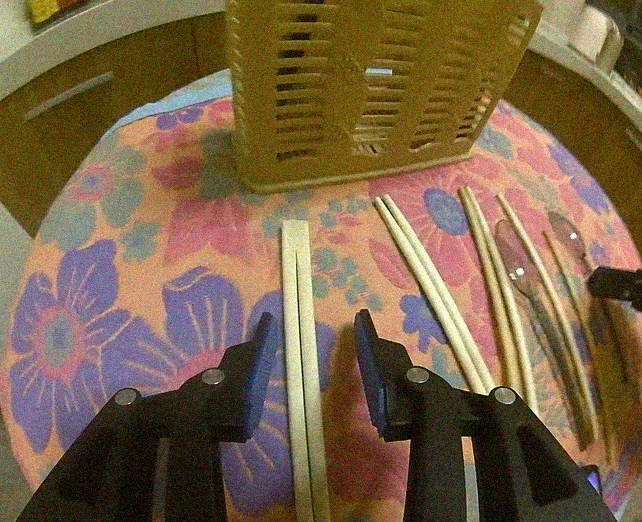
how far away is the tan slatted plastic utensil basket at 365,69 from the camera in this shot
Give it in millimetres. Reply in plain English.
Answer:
Measured from the camera, the tan slatted plastic utensil basket at 365,69 is 114 mm away.
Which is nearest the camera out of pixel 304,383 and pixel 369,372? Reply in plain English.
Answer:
Between pixel 304,383 and pixel 369,372, the one closer to the camera is pixel 369,372.
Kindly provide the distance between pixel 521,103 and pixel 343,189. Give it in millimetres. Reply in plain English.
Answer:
A string stretched from pixel 521,103 to pixel 343,189 would measure 722 mm.
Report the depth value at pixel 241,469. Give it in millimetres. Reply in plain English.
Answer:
Seen from the camera, pixel 241,469 lies at a depth of 97 mm.
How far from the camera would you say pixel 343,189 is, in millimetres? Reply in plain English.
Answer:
The distance from the camera to pixel 343,189 is 175 mm.
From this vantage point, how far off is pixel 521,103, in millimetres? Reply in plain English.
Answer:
From the viewpoint of this photo, pixel 521,103 is 547 mm away.
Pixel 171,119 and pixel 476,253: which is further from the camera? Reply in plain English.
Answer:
Between pixel 476,253 and pixel 171,119, the one that lies farther from the camera is pixel 171,119.
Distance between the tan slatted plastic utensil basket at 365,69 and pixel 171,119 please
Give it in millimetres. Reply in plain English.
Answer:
The direct distance between the tan slatted plastic utensil basket at 365,69 and pixel 171,119 works out to 166 mm.
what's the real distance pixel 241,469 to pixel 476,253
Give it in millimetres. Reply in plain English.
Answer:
From pixel 241,469 to pixel 476,253 it is 172 mm.
